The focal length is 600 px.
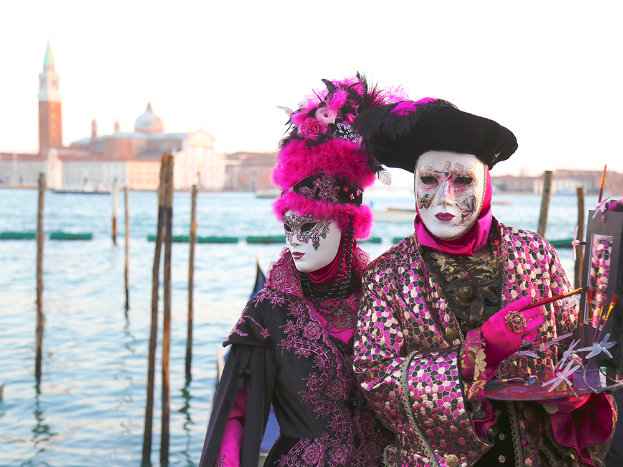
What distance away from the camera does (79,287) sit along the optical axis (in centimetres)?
1430

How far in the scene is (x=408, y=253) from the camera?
5.52 ft

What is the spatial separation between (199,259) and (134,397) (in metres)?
12.8

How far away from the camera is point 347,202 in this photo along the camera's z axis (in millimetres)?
1859

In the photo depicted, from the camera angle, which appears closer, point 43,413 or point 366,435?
point 366,435

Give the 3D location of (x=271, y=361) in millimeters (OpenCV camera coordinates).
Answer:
(-116, 377, 1757)

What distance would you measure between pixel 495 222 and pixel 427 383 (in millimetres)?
503

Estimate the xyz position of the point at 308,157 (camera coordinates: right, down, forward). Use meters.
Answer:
(-0.01, -0.23, 1.80)

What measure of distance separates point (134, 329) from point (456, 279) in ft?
31.3

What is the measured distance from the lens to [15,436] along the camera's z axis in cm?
577

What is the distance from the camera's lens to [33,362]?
8.06 meters

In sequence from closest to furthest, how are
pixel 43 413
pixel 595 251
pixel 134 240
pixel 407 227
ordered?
pixel 595 251 < pixel 43 413 < pixel 134 240 < pixel 407 227

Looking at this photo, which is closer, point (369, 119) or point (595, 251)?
point (595, 251)

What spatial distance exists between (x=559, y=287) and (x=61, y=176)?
3345 inches

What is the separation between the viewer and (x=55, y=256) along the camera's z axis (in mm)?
19920

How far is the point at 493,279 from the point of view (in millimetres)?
1557

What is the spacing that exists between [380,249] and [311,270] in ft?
61.2

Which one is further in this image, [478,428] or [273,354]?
[273,354]

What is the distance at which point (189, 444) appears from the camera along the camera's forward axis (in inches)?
227

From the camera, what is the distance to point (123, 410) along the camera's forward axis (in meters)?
6.46

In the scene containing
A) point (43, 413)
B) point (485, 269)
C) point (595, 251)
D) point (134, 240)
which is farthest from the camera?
point (134, 240)

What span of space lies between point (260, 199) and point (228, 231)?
136 ft

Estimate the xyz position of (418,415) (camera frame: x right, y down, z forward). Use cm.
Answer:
(26, 44, 145)
